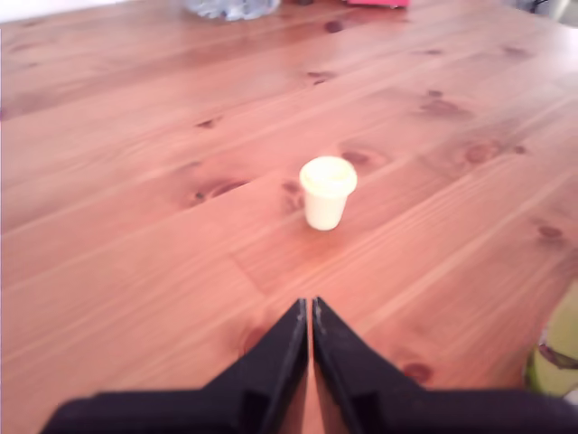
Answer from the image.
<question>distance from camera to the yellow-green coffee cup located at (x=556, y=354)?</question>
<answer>Roughly 18.4 cm</answer>
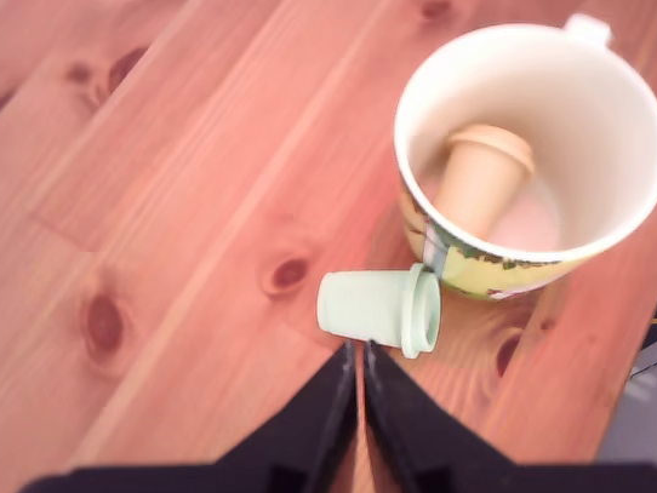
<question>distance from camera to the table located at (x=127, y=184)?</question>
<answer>Roughly 26.6 cm</answer>
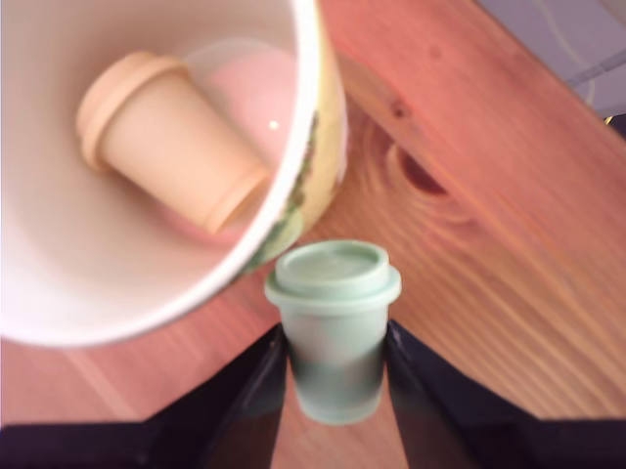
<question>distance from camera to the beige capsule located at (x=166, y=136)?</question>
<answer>Roughly 11.0 cm</answer>
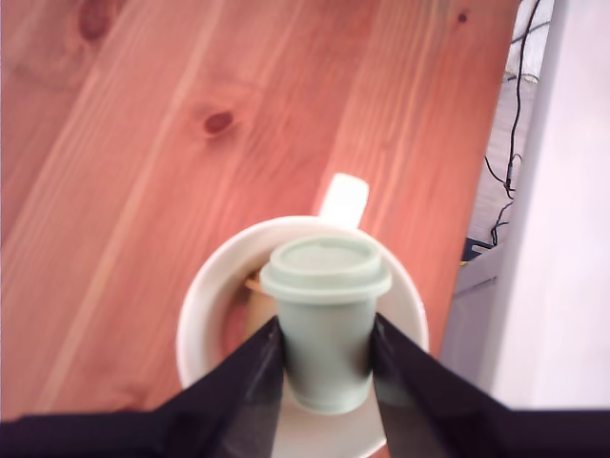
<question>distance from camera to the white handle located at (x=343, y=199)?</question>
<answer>Roughly 16.8 cm</answer>
